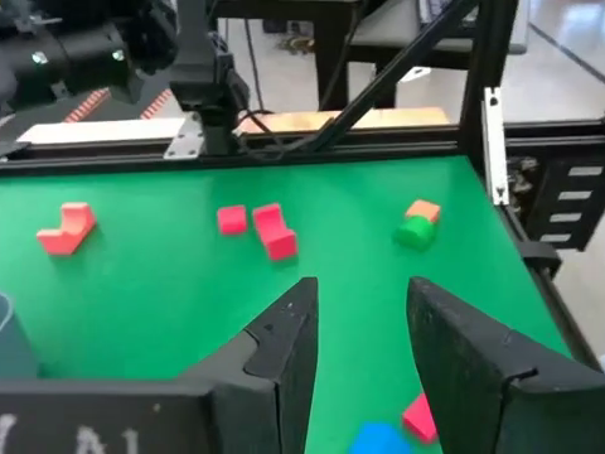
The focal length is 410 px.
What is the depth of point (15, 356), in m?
0.317
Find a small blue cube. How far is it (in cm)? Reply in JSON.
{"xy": [382, 434], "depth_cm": 29.2}
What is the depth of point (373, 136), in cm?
63.2
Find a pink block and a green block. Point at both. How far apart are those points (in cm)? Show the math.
Pink block: at (417, 421), depth ≈ 29.9 cm
Green block: at (415, 232), depth ≈ 44.5 cm
Difference in the image plane ≈ 14.2 cm
Depth difference = 44.5 − 29.9 = 14.6 cm
Total distance = √(difference in the image plane² + depth difference²) = √(14.2² + 14.6²) = 20.4 cm
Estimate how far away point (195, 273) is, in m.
0.450
